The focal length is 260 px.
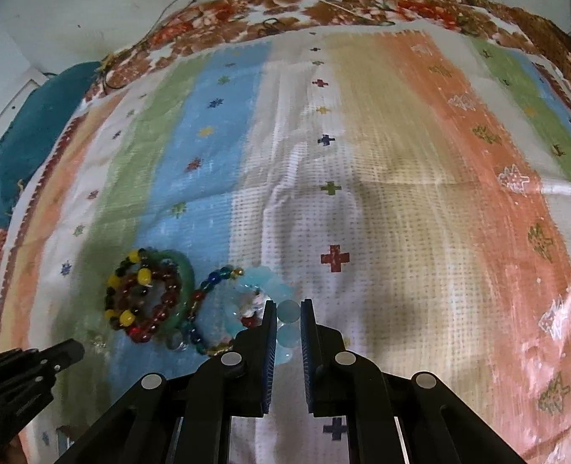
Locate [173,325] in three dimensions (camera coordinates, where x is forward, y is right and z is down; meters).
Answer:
(0.179, -0.088, 0.072)

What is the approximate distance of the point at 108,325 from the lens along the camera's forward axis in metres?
0.196

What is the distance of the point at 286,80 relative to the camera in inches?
11.98

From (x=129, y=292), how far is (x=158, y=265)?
40 millimetres

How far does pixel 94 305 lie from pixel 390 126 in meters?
0.354

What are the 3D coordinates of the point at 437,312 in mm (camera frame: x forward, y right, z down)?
(144, 101, 52)

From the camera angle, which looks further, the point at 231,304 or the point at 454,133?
the point at 454,133

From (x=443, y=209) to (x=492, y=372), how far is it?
129mm

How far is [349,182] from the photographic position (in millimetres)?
203

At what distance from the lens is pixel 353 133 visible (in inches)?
9.07

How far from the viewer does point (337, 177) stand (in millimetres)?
208

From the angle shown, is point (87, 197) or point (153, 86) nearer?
point (87, 197)

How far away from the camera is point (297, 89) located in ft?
0.941

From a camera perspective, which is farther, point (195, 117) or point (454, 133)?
point (195, 117)

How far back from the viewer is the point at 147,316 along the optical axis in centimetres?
18.1

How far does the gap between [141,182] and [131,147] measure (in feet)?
0.312

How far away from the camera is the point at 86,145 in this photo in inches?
15.20
